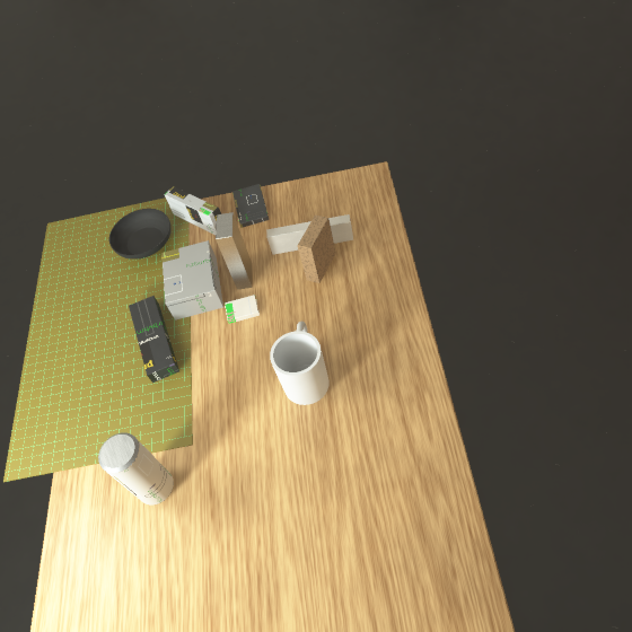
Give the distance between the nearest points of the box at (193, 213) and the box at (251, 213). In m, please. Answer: 0.025
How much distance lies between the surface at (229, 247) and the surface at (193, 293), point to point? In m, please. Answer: 0.101
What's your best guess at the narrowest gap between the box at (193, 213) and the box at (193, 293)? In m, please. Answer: 0.052
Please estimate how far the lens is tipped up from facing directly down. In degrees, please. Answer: 36
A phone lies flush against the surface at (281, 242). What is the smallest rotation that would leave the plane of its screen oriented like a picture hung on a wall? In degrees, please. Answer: 0
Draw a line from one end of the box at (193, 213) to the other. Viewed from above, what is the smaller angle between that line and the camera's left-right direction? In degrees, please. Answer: 37
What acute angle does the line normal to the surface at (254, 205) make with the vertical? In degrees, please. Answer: 0
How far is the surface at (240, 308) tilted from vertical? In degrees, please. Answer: 90
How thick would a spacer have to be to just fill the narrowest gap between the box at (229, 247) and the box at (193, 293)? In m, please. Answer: 0.028
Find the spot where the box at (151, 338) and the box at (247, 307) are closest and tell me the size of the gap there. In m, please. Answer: 0.100
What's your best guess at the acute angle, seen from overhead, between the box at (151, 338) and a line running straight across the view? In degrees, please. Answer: 68
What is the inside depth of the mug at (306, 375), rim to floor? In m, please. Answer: 0.084
